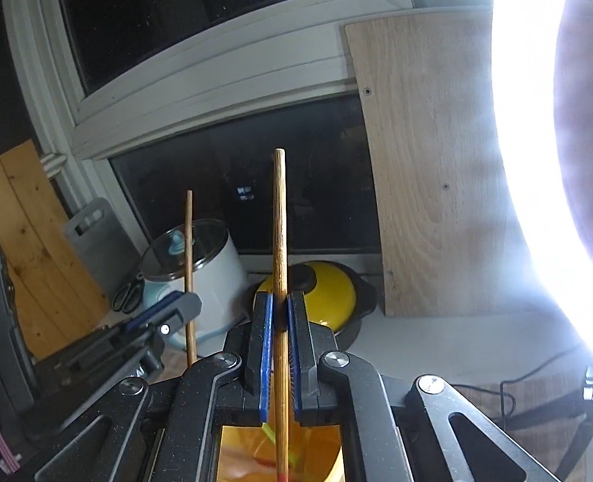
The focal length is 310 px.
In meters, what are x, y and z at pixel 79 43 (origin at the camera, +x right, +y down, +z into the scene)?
(-0.453, -0.408, 0.415)

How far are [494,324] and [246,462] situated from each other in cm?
37.7

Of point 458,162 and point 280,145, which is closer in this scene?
point 458,162

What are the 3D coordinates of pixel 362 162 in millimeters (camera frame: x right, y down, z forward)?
(104, -121, 456)

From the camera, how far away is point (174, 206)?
2.104 feet

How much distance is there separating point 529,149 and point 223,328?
49.1 cm

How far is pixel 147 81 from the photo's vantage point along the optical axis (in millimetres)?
405

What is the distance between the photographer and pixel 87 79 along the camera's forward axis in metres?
0.463

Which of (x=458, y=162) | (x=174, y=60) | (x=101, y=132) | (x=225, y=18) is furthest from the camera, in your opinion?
(x=101, y=132)

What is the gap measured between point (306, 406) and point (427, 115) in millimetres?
323

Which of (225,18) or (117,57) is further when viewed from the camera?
(117,57)

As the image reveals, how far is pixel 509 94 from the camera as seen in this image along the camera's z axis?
9.9 cm

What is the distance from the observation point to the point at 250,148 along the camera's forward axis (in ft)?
1.635

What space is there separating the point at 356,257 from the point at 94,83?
640 mm

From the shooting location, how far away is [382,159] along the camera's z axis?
0.340 meters

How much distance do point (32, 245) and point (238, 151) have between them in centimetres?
47.6

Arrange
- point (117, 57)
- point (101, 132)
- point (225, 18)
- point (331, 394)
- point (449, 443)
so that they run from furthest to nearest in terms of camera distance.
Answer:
1. point (101, 132)
2. point (117, 57)
3. point (225, 18)
4. point (331, 394)
5. point (449, 443)

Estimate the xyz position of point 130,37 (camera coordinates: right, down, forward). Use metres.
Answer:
(-0.289, -0.354, 0.387)

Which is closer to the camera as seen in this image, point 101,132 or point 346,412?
point 346,412

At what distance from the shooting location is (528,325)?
0.343 metres

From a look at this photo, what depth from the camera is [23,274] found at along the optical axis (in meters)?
0.429

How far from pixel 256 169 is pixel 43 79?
55.8cm

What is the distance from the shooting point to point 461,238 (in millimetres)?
351
